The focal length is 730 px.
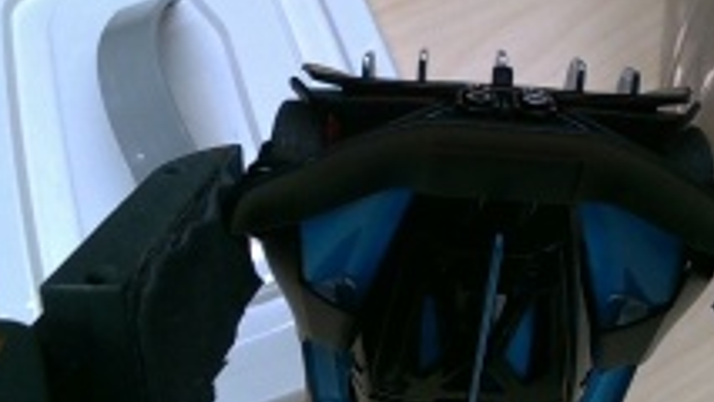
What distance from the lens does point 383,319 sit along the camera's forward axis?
3.64 inches

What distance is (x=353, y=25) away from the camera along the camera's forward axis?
312 mm

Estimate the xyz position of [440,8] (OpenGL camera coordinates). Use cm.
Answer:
(3.8, 8.6, -31.9)

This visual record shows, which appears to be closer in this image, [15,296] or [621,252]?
[621,252]

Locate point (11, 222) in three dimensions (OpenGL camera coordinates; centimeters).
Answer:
(-13.4, -0.8, -30.0)

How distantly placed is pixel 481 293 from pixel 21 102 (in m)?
0.292

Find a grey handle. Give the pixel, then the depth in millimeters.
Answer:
(139, 61), 272 millimeters

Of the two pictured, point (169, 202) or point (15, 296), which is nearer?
point (169, 202)

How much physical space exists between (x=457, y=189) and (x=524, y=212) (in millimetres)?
13

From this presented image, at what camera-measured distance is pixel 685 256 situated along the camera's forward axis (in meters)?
0.084

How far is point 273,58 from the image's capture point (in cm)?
31.6

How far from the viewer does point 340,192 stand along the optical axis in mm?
81

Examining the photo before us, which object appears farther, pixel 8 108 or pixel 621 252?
pixel 8 108

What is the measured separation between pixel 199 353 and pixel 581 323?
0.045m

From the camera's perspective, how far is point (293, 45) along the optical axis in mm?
317

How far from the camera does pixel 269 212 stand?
0.085m

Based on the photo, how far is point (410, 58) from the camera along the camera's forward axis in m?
0.311

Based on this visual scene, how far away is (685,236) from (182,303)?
0.055 meters
